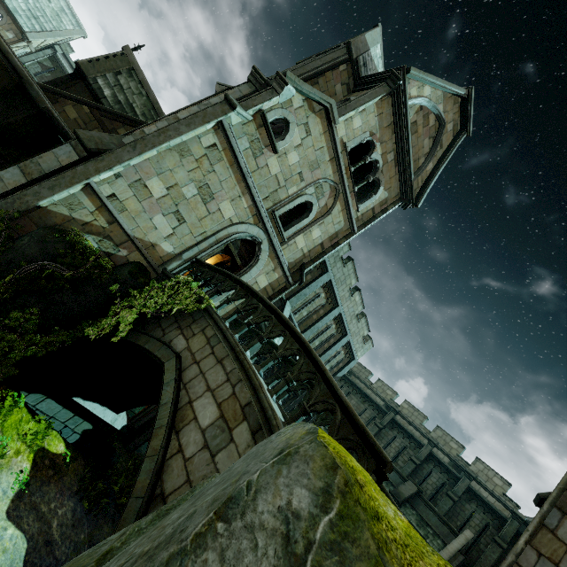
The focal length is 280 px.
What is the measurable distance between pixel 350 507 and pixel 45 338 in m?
9.75

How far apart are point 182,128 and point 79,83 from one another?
38.4 ft

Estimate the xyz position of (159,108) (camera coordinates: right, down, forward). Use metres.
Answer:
(-8.07, -11.34, 18.38)

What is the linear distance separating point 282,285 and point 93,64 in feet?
51.7

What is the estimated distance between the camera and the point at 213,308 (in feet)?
23.9

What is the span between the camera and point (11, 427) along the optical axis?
314 inches

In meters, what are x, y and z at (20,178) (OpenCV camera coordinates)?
(-8.17, -3.27, 8.82)

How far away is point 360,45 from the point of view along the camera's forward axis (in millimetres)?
14008

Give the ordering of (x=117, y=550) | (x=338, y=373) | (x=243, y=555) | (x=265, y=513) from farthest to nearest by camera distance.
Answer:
(x=338, y=373)
(x=117, y=550)
(x=265, y=513)
(x=243, y=555)

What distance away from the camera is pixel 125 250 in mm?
9453

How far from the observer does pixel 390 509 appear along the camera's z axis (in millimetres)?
1370

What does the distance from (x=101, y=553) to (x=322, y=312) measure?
1823 centimetres

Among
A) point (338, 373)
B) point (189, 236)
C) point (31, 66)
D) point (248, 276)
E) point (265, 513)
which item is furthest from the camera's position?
point (31, 66)

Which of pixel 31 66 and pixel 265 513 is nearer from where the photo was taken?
pixel 265 513

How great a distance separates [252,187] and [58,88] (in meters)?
13.3

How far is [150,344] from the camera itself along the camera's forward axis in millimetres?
7133

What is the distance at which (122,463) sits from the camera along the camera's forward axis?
12.5 meters

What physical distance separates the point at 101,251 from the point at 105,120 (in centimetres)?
1132

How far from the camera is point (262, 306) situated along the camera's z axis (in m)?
7.22

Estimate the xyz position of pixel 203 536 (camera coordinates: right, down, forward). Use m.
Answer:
(-0.33, 1.04, 1.17)

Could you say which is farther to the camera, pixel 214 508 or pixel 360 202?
pixel 360 202

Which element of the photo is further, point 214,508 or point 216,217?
point 216,217

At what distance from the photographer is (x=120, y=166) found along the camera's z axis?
847cm
